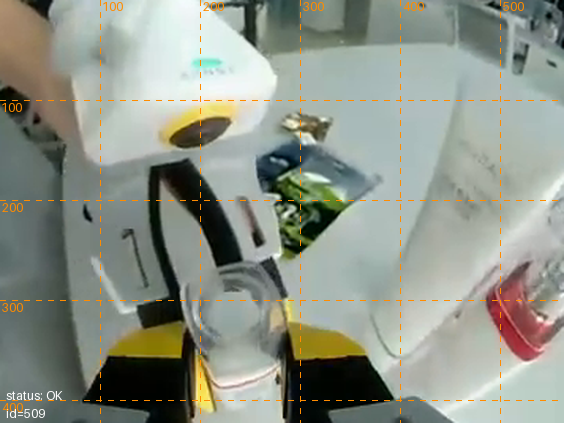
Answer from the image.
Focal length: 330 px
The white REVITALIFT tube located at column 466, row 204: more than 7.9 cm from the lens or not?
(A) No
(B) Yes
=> (B)
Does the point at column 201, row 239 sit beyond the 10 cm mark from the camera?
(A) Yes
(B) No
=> (A)
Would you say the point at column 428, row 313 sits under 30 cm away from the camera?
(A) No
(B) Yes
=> (B)
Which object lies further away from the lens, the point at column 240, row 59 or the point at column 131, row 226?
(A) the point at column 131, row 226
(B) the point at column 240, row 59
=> (A)
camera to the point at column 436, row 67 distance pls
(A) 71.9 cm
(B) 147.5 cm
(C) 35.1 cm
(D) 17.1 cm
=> (A)
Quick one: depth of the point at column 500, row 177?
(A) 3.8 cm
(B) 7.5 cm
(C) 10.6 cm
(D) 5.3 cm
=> (C)
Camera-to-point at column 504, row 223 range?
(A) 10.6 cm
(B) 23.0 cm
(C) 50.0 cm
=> (A)
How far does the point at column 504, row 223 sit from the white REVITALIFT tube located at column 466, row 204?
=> 2.0 cm
